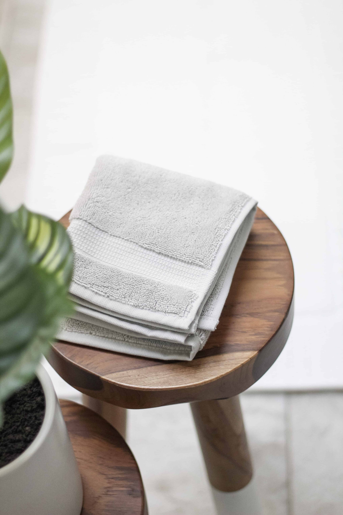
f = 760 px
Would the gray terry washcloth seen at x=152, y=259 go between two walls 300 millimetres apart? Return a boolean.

True

